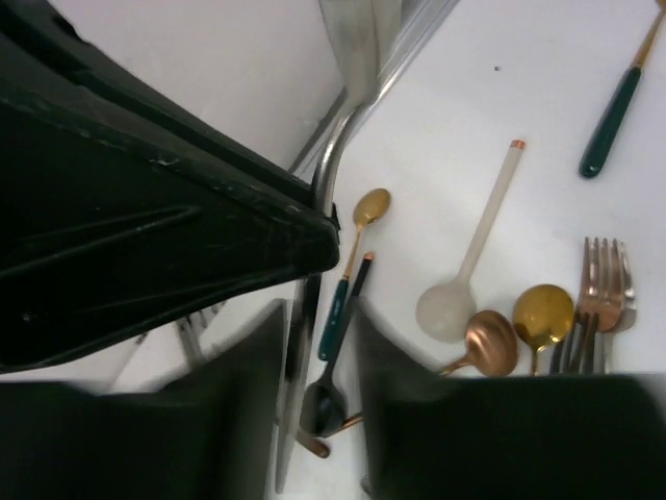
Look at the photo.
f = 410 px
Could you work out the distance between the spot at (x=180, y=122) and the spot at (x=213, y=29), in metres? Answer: 0.430
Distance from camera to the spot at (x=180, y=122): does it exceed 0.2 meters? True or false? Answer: false
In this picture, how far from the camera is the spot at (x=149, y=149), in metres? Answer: 0.082
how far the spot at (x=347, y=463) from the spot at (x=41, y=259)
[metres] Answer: 0.344
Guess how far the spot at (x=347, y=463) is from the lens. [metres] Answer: 0.366
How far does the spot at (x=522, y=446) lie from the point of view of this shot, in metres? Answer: 0.030
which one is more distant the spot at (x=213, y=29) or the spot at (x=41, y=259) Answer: spot at (x=213, y=29)
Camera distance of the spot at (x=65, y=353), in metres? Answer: 0.092
